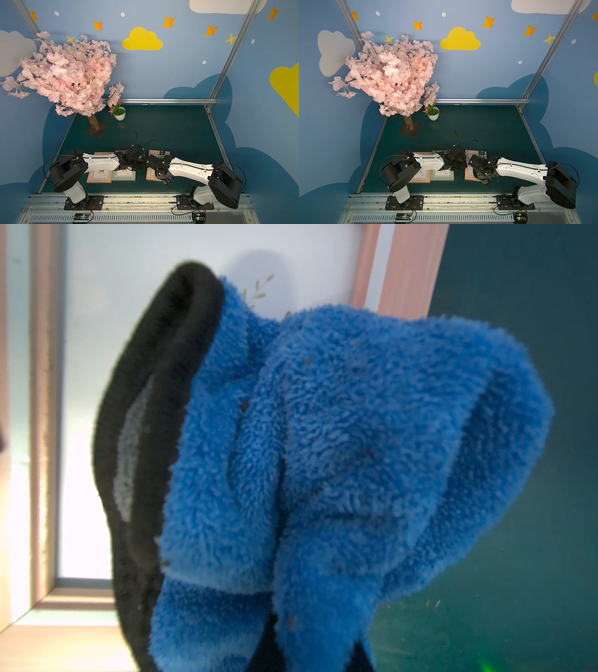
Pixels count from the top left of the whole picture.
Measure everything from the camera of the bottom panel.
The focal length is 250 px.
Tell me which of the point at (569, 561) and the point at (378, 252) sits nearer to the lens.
The point at (378, 252).
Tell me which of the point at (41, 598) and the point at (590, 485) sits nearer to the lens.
The point at (41, 598).
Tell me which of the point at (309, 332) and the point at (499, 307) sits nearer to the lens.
The point at (309, 332).
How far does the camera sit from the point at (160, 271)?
88mm.
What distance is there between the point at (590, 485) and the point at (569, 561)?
45mm.
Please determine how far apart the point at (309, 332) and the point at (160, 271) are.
63mm.
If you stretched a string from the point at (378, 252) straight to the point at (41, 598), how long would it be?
192mm.
